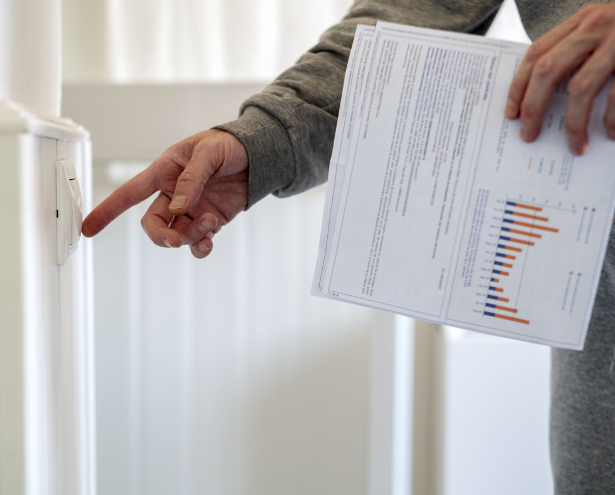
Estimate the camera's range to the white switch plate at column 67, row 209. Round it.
65 cm.
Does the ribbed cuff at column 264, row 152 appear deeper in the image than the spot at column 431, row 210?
Yes.
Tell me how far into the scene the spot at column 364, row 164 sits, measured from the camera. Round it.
63 cm.
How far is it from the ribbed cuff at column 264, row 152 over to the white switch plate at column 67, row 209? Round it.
18 cm.
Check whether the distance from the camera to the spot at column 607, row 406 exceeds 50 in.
No.
